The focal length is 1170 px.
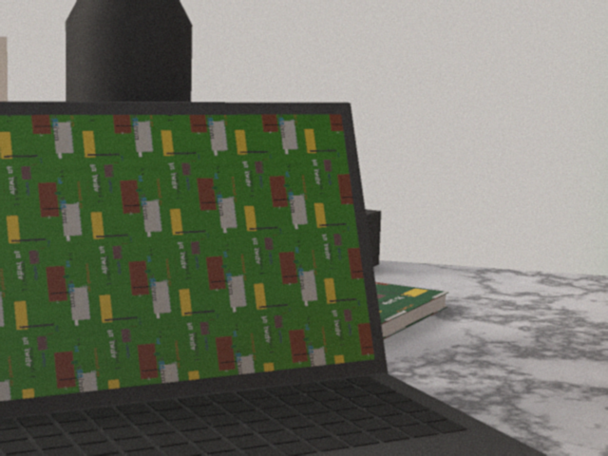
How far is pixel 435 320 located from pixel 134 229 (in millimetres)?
340

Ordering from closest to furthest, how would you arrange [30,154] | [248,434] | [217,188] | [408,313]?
[248,434]
[30,154]
[217,188]
[408,313]

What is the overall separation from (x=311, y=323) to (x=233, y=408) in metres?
0.095

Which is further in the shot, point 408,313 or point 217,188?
point 408,313

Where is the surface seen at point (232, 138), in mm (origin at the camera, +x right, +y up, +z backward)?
(-46, 57, -751)

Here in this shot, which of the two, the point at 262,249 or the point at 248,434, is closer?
the point at 248,434

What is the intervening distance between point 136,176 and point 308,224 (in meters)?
0.118

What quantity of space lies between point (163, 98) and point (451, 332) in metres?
0.303

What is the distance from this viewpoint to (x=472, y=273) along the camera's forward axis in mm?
1170

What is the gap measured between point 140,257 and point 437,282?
1.543 feet

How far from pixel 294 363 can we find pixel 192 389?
0.071 metres

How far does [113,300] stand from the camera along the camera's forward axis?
695 mm

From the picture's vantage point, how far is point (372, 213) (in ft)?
3.841

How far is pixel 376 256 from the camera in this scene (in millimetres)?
1189

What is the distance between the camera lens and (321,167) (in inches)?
30.52

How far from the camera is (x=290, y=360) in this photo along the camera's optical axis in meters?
0.738

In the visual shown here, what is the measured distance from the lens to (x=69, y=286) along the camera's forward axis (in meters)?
0.685

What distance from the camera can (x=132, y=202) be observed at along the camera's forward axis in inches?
28.05

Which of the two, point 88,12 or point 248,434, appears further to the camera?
point 88,12

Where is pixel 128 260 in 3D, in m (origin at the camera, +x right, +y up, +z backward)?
(-0.105, -0.020, -0.704)

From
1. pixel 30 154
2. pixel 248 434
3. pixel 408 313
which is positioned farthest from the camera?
pixel 408 313

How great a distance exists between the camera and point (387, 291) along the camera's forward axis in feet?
3.307

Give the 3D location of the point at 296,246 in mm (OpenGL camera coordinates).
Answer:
(-5, -12, -756)
